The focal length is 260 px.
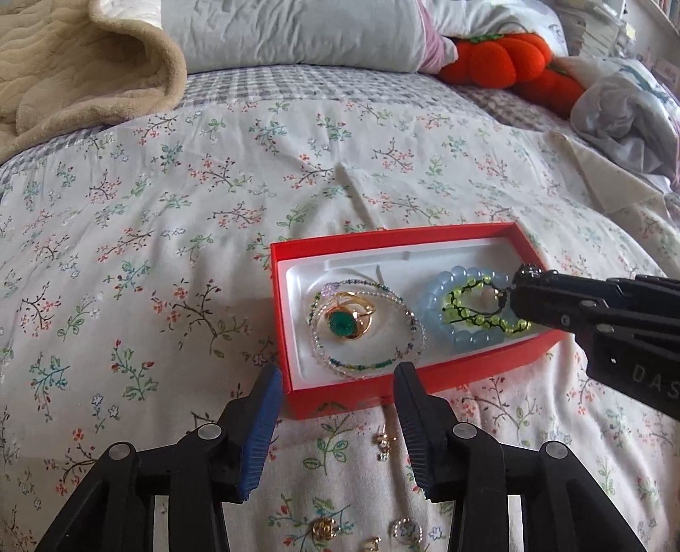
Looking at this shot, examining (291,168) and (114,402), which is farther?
(291,168)

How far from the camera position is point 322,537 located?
13.0 centimetres

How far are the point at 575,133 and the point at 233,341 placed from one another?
2.516 feet

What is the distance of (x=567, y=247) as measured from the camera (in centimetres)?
28.9

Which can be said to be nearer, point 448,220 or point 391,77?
point 448,220

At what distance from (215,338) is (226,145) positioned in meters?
0.258

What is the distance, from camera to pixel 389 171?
1.200 ft

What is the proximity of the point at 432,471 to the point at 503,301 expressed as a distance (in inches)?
5.70

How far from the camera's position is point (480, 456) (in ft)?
0.207

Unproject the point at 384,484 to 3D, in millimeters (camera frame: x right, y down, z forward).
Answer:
(25, 115, 154)

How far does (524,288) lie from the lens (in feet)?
0.453

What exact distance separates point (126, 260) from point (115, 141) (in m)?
0.222

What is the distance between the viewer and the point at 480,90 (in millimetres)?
617

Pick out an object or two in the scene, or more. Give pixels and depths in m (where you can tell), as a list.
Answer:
- red box [340,399]: 0.151 m
- earring [384,444]: 0.170 m
- pale blue bead bracelet [429,292]
- thin beaded bracelet [407,314]
- green bead bracelet [457,297]
- green stone [347,325]: 0.164 m

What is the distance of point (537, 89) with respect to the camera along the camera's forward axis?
57.3 cm

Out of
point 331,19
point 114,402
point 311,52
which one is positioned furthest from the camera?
point 311,52

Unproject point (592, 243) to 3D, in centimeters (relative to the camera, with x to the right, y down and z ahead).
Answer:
(31.6, -5.3, 29.8)

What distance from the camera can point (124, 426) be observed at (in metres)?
0.148
